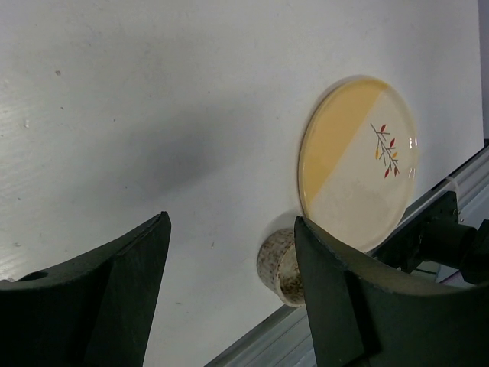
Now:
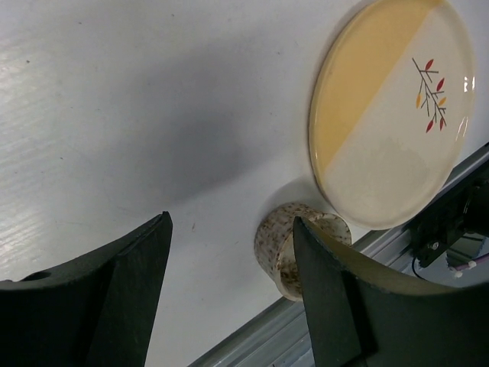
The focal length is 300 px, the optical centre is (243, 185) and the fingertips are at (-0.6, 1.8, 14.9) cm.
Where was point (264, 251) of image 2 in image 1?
[266, 266]
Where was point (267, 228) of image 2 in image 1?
[268, 247]
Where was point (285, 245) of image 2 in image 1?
[284, 258]
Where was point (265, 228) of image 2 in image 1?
[266, 248]
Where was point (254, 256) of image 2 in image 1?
[256, 272]
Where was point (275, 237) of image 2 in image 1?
[275, 253]
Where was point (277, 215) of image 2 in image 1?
[275, 237]
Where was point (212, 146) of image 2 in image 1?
[227, 182]
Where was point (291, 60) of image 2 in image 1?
[286, 122]
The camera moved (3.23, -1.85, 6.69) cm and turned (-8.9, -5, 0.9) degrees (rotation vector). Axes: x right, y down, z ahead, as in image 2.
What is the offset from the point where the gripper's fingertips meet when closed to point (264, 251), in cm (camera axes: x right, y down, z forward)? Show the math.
Same point in image 1: (266, 266)
Lens distortion: small
Without the rotation = (266, 266) rotated by (8.9, 5, -0.9) degrees = (292, 218)
Shift in y = 218 - 251 = -33 px
Pixels from centre = 218 - 185 = 33 px
Depth = (focal length * move down - pixels from centre * move ahead) / shift = (300 * (-1.85) - 33 * 6.69) / (-33) = (-555 - 220.77) / (-33) = -775.77 / (-33) = 23.5 cm
Right of the camera = (x - centre x) * depth / focal length = (264 - 243) * 23.5 / 300 = 1.6 cm
Down from the camera = (y - centre y) * depth / focal length = (251 - 185) * 23.5 / 300 = 5.2 cm
From the fingertips = (right, down, depth) - fingertips = (1.6, 5.2, 23.5) - (-0.6, 1.8, 14.9) = (2.2, 3.4, 8.6) cm
Between the fingers? no
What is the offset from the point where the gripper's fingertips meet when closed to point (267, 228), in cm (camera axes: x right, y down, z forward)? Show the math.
Same point in image 1: (268, 247)
Lens distortion: small
Without the rotation = (268, 247) rotated by (8.9, 5, -0.9) degrees = (295, 199)
Shift in y = 199 - 228 = -29 px
Pixels from centre = 199 - 185 = 14 px
Depth = (focal length * move down - pixels from centre * move ahead) / shift = (300 * (-1.85) - 14 * 6.69) / (-29) = (-555 - 93.66) / (-29) = -648.66 / (-29) = 22.4 cm
Right of the camera = (x - centre x) * depth / focal length = (267 - 243) * 22.4 / 300 = 1.8 cm
Down from the camera = (y - centre y) * depth / focal length = (228 - 185) * 22.4 / 300 = 3.2 cm
From the fingertips = (right, down, depth) - fingertips = (1.8, 3.2, 22.4) - (-0.6, 1.8, 14.9) = (2.4, 1.4, 7.5) cm
Between the fingers? no
